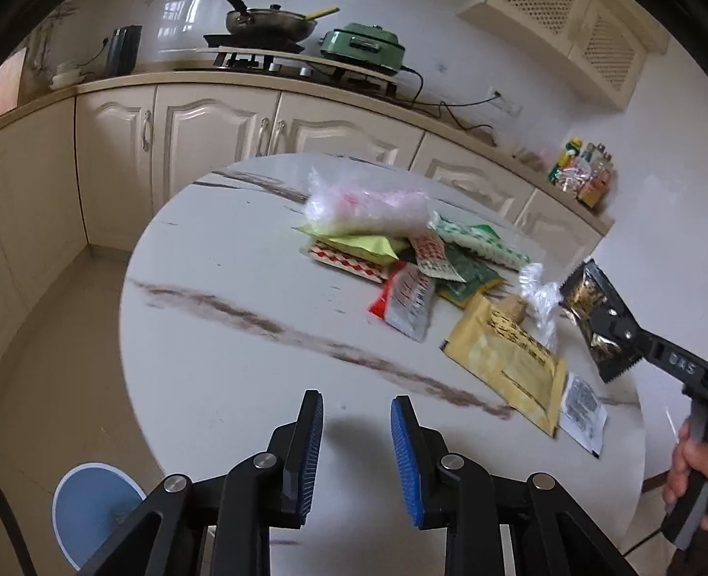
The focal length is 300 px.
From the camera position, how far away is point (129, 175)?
853 mm

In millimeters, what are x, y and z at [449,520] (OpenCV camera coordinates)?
(23, 55, 57)

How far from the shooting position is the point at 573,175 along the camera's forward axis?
2.912 feet

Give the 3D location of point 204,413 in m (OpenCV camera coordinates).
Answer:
(-0.069, 0.055, 0.121)

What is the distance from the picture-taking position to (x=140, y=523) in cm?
4.2

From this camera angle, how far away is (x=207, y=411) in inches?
4.83

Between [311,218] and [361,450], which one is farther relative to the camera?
[311,218]

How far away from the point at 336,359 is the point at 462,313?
123 mm

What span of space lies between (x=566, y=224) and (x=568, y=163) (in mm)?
244

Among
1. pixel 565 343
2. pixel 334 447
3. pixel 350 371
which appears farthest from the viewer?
pixel 565 343

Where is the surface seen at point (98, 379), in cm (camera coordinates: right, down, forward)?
(-77.7, 24.5, 66.9)

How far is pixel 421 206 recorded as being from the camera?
278 mm

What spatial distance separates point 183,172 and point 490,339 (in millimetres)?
1029

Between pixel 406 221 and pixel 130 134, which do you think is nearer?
pixel 406 221

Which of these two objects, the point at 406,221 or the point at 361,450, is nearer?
the point at 361,450

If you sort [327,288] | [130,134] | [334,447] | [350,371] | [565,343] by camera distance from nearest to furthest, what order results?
[334,447] < [350,371] < [327,288] < [565,343] < [130,134]

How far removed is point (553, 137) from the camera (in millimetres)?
1190

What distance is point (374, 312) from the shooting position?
218 millimetres

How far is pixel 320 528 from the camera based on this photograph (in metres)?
0.097

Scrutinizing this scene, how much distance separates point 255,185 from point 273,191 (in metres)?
0.024

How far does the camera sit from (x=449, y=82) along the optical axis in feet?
3.651

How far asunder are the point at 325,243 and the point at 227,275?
89 millimetres

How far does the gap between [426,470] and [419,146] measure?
901mm
